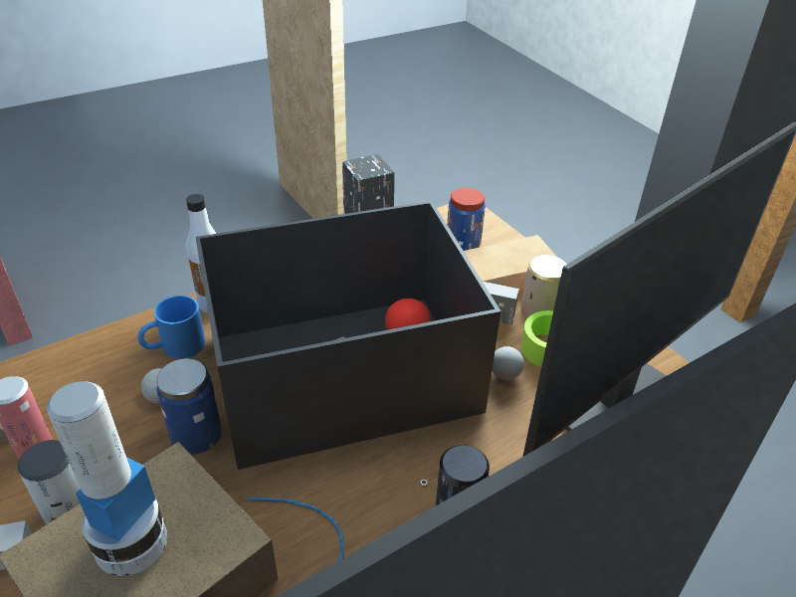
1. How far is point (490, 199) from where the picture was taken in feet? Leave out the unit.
9.7
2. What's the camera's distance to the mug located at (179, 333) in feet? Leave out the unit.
4.0
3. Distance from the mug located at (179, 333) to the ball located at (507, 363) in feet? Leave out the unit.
1.8
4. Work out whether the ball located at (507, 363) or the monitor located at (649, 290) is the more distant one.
ball
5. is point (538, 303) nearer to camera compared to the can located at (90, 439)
No
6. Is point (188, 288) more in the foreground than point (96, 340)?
No
